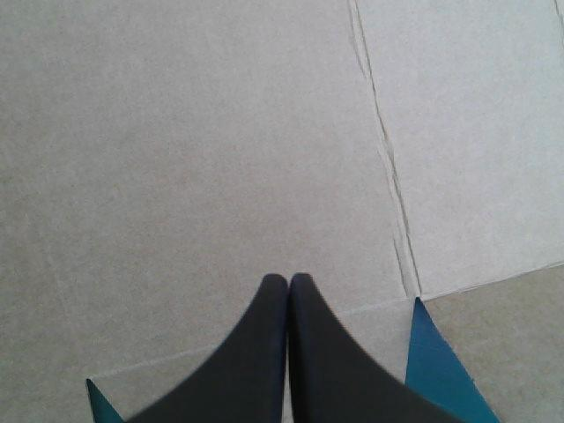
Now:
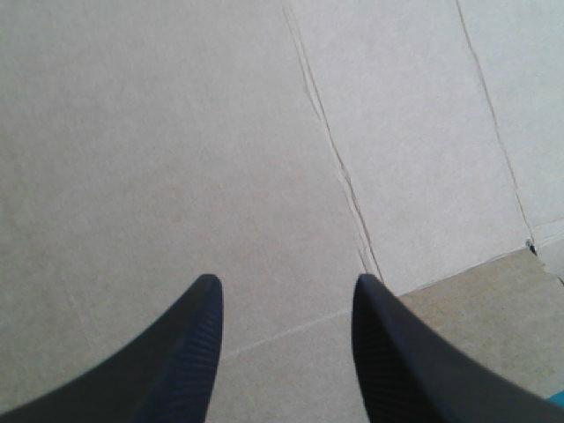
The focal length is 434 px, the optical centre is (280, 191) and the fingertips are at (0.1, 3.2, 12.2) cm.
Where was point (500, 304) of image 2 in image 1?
[560, 321]
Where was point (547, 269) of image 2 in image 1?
out of view
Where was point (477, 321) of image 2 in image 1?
[531, 339]
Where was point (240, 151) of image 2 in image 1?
[264, 108]
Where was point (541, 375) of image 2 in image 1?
out of view
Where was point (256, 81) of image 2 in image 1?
[292, 24]
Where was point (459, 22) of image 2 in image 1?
out of view
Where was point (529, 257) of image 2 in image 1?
out of view
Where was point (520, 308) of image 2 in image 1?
out of view
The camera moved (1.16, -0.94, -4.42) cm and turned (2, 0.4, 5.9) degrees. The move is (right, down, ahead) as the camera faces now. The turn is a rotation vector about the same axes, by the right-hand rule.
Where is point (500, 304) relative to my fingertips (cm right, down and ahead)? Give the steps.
In image 1: (560, 321)
Lens distortion: small
With the camera's turn undone = (560, 321) rotated by (-2, -0.4, -5.9) degrees = (571, 307)
Parallax in x = 571 − 500 = 71 px
Pixels from centre = 571 − 280 = 291 px
Depth = (focal length × move right − pixels from centre × move ahead) ÷ parallax = (434 × 1.16 − 291 × (-4.42)) ÷ 71 = (503.44 − (-1286.22)) ÷ 71 = 1789.66 ÷ 71 = 25.2 cm
Right of the camera ≈ 12.6 cm
Down from the camera ≈ 6.5 cm
Offset = (right, down, depth) − fingertips = (12.6, 6.5, 25.2) − (0.1, 3.2, 12.2) = (12.5, 3.3, 13.0) cm
Between the fingers? no
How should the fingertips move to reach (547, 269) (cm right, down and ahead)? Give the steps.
In image 1: out of view, so can't triangulate
Depth by eye ≈ 25.9 cm
Right of the camera ≈ 15.7 cm
Down from the camera ≈ 4.6 cm
Offset = (right, down, depth) − fingertips = (15.7, 4.6, 25.9) − (0.1, 3.2, 12.2) = (15.6, 1.4, 13.7) cm
Between the fingers? no
